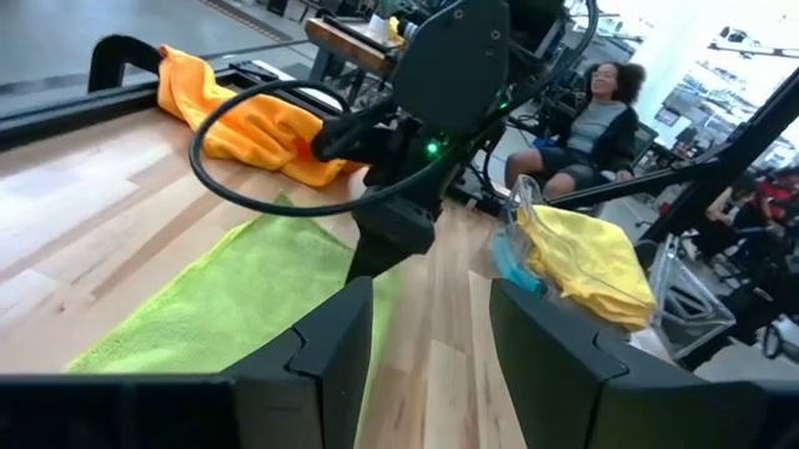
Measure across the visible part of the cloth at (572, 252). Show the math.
True size: about 17.3 cm
Opposite edges: (520, 224), (653, 295)
Size in the image = sqrt((653 - 520)^2 + (295 - 224)^2) = 151 px
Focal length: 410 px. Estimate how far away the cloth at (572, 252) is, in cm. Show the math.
Depth = focal length * true size / size in the image = 410 * 17.3 / 151 = 47.0 cm
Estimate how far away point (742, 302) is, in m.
0.70
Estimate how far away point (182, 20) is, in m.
3.31
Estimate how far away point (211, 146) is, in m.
0.41
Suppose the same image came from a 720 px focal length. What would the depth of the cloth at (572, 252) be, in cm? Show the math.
Depth = focal length * true size / size in the image = 720 * 17.3 / 151 = 82.5 cm
